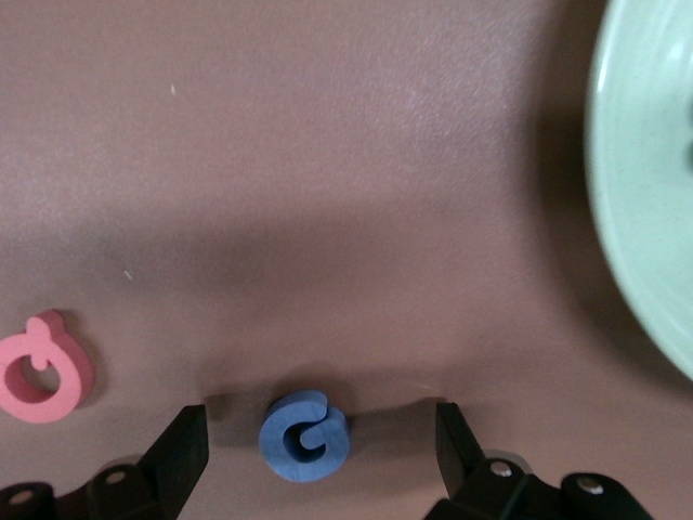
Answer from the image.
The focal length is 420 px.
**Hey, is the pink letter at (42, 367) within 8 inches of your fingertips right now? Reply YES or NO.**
YES

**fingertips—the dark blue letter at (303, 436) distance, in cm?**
2.0 centimetres.

